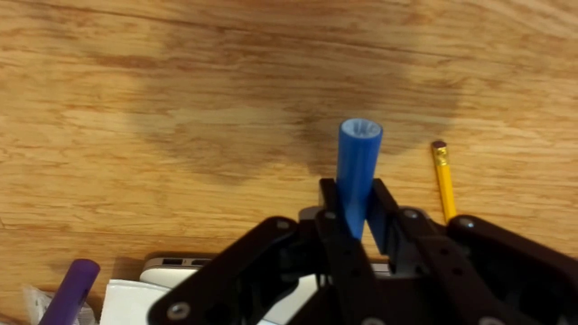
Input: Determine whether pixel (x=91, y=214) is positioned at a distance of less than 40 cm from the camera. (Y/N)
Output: Y
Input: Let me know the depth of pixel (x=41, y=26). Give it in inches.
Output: 5.6 in
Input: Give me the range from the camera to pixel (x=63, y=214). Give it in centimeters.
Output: 20.4 cm
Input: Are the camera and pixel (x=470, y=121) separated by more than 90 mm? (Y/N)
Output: Y
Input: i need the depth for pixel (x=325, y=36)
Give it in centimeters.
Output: 15.2 cm
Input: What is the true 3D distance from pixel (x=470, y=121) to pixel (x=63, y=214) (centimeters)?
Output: 24.7 cm
